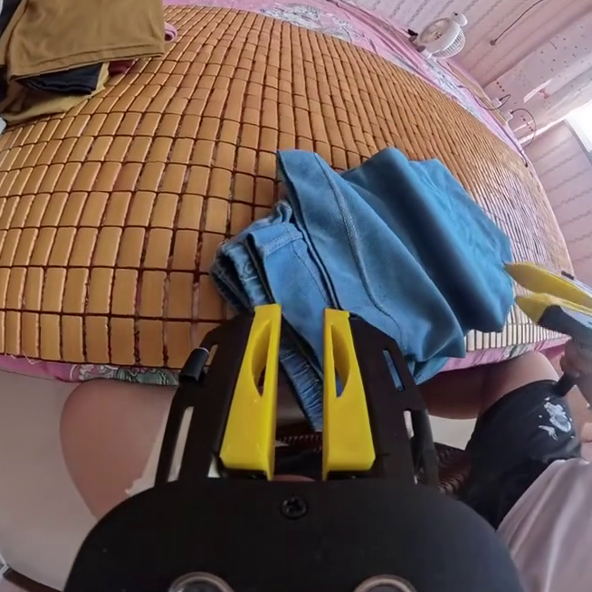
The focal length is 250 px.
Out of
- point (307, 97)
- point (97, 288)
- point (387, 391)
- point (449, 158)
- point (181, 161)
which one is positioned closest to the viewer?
point (387, 391)

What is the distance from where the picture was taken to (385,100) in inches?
15.26

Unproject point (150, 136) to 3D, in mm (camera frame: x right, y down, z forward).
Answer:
(-147, -162, 203)

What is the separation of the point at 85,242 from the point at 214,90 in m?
0.238

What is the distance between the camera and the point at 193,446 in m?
0.060

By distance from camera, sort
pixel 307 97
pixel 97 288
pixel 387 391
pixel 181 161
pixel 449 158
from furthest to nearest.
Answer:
pixel 449 158, pixel 307 97, pixel 181 161, pixel 97 288, pixel 387 391

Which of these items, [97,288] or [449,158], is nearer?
[97,288]

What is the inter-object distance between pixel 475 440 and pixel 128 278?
486 mm

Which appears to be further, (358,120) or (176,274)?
(358,120)

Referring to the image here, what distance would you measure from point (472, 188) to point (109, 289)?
57.2cm

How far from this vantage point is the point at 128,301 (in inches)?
6.45

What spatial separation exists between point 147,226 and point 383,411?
8.12 inches

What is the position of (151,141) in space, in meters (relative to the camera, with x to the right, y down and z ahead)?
(-0.144, -0.154, 0.203)

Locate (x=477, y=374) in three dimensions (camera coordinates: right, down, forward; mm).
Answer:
(352, 149, 402)

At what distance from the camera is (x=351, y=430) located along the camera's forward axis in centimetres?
6.6

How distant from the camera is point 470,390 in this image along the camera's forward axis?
15.95 inches

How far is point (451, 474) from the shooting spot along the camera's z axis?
0.780ft

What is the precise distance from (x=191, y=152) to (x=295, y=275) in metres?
0.169

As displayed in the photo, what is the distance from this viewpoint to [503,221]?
1.360 feet

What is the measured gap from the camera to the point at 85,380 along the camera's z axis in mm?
162

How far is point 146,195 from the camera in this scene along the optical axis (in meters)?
0.188

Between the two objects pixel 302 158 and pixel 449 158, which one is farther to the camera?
pixel 449 158

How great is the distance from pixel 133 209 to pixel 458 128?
2.392 feet
